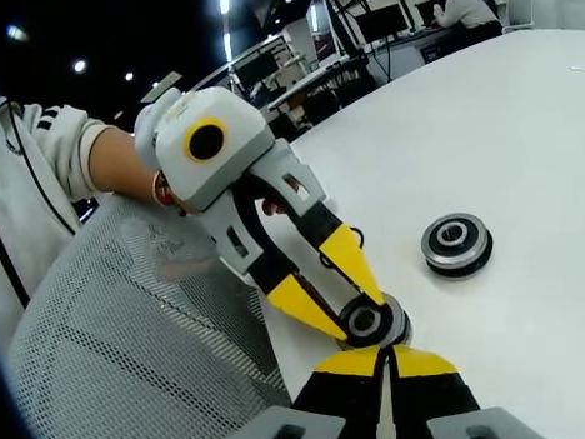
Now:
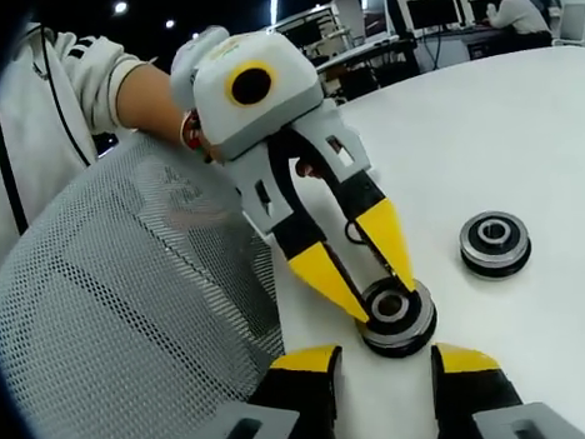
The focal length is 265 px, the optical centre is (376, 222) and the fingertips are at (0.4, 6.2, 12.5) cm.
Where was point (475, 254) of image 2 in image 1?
[437, 259]
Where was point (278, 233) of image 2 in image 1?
[253, 272]
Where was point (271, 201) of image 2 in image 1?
[243, 244]
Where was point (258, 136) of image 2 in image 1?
[221, 186]
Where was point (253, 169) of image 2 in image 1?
[222, 217]
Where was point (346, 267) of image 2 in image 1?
[321, 292]
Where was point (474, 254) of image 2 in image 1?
[436, 259]
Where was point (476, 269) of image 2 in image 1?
[441, 272]
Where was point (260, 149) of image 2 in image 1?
[226, 197]
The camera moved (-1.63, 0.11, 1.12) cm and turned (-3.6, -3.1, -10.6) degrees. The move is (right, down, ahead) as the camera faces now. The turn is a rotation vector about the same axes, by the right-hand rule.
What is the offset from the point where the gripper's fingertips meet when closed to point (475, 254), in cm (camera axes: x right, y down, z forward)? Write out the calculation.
In image 1: (437, 259)
Lens distortion: too large to triangulate
Depth: about 14.0 cm
Right of the camera: about 5.5 cm
Down from the camera: about 1.8 cm
Offset = (right, down, depth) - fingertips = (5.5, 1.8, 14.0) - (0.4, 6.2, 12.5) = (5.1, -4.4, 1.5) cm
Between the fingers? no
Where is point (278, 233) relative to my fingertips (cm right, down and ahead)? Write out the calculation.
In image 1: (253, 272)
Lens distortion: too large to triangulate
Depth: about 13.5 cm
Right of the camera: about -5.3 cm
Down from the camera: about 0.6 cm
Offset = (right, down, depth) - fingertips = (-5.3, 0.6, 13.5) - (0.4, 6.2, 12.5) = (-5.7, -5.6, 1.0) cm
Between the fingers? no
